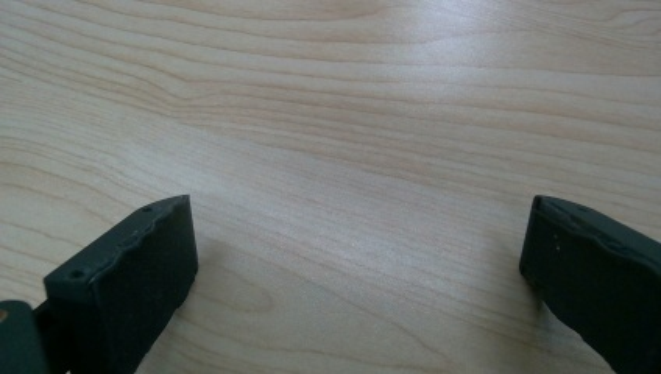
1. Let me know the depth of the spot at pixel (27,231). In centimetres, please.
about 10.1 cm
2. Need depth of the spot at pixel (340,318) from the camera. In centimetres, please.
about 9.1 cm
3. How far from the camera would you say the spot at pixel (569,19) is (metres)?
about 0.144 m
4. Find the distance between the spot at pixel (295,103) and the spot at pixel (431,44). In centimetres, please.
about 6.2 cm
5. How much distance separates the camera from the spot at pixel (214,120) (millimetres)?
about 120 mm
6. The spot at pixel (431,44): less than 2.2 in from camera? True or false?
false
